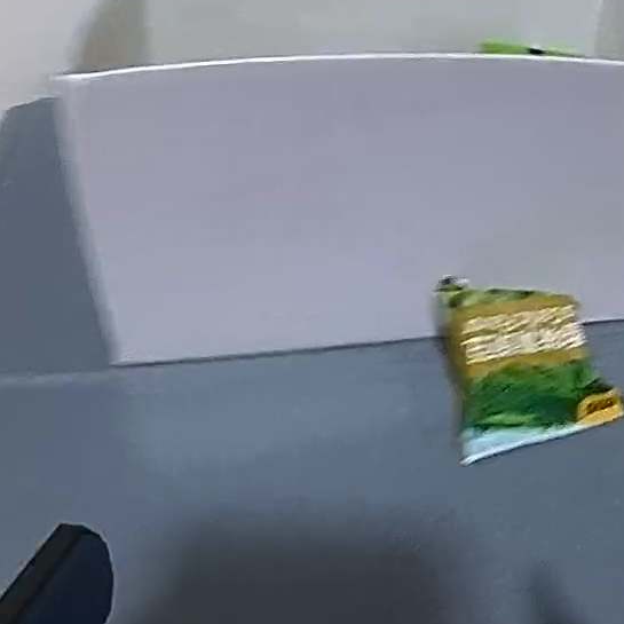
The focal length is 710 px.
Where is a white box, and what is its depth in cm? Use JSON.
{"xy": [290, 129], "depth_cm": 21.1}
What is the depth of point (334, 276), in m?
0.254
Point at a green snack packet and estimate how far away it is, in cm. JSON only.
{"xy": [519, 352], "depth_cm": 25.2}
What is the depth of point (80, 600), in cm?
9.2
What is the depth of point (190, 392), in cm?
25.5
